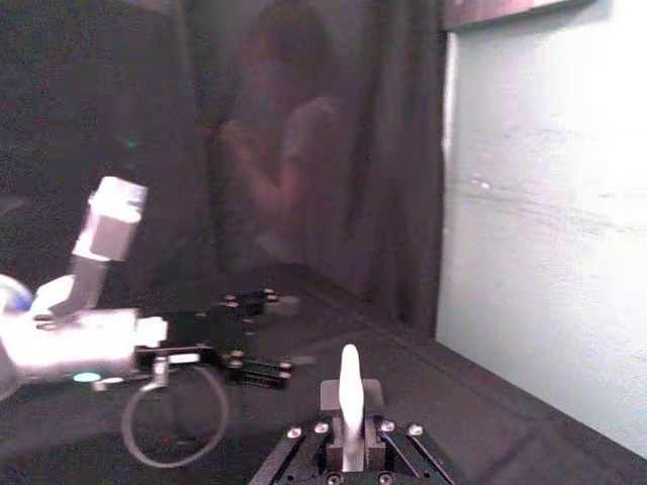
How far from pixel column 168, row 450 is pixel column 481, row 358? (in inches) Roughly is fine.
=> 28 in
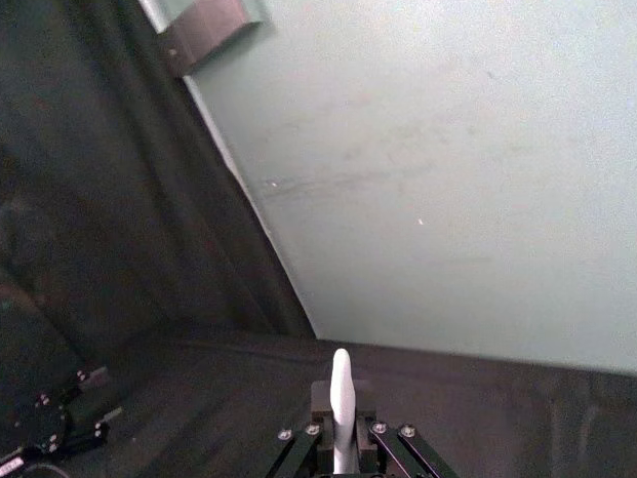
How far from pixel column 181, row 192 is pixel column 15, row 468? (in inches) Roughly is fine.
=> 25 in
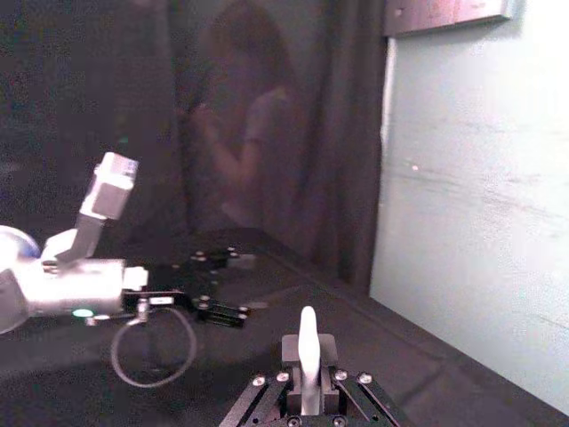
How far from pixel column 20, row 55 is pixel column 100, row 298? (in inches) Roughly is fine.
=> 21 in
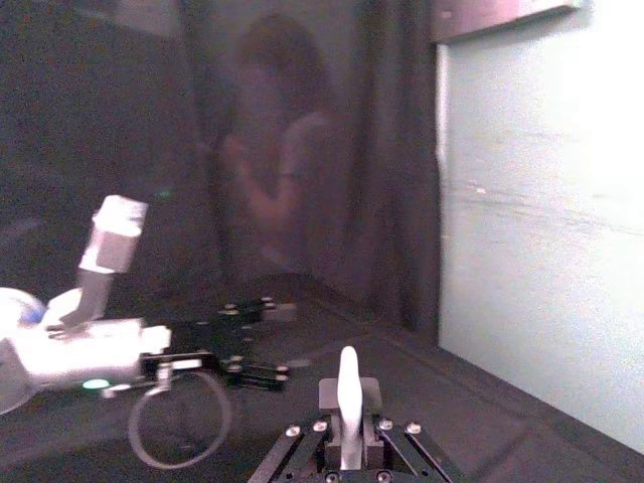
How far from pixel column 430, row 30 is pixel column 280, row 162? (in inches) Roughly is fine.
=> 16 in
